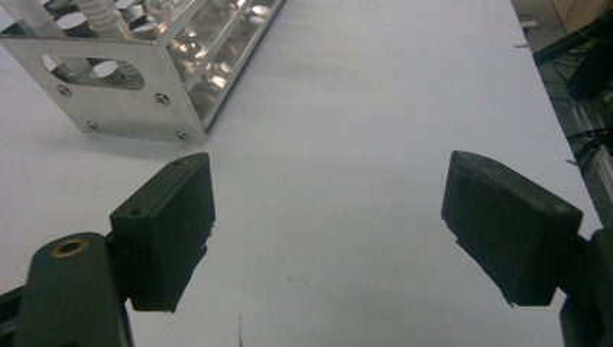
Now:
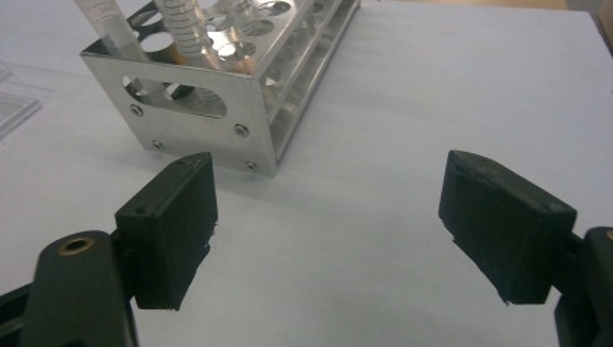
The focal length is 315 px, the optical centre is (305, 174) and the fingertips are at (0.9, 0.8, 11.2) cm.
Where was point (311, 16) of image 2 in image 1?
out of view
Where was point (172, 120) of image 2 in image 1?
[99, 97]
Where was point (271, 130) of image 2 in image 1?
[192, 98]
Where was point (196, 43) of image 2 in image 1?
[105, 16]
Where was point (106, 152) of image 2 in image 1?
[44, 139]
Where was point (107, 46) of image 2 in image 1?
[23, 28]
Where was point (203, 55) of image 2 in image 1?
[115, 29]
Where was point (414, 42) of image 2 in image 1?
[342, 17]
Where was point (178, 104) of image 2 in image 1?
[102, 81]
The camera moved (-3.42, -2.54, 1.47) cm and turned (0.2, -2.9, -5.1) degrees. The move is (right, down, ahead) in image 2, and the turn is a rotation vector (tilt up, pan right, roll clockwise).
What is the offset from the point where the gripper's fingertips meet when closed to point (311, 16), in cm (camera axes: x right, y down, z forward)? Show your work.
In image 1: out of view, so can't triangulate
Depth by eye ≈ 20.5 cm
Right of the camera = (x − centre x) × depth / focal length = (311 − 305) × 20.5 / 315 = 0.4 cm
Down from the camera = (y − centre y) × depth / focal length = (16 − 174) × 20.5 / 315 = -10.3 cm
Offset = (right, down, depth) − fingertips = (0.4, -10.3, 20.5) − (0.9, 0.8, 11.2) = (-0.5, -11.1, 9.3) cm
Is that point where the fingertips would close? no
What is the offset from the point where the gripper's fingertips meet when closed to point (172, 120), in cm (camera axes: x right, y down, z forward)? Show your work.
In image 1: (99, 97)
Lens distortion: small
Without the rotation = (99, 97) rotated by (-0.2, 2.9, 5.1) degrees = (128, 84)
Parallax in x = 128 − 172 = -44 px
Pixels from centre = 128 − 305 = -177 px
Depth = (focal length × move right − pixels from centre × move ahead) / parallax = (315 × (-3.42) − (-177) × 1.47) / (-44) = (-1077.3 − (-260.19)) / (-44) = -817.11 / (-44) = 18.6 cm
Right of the camera = (x − centre x) × depth / focal length = (172 − 305) × 18.6 / 315 = -7.9 cm
Down from the camera = (y − centre y) × depth / focal length = (120 − 174) × 18.6 / 315 = -3.2 cm
Offset = (right, down, depth) − fingertips = (-7.9, -3.2, 18.6) − (0.9, 0.8, 11.2) = (-8.8, -4.0, 7.4) cm
Is that point where the fingertips would close? no
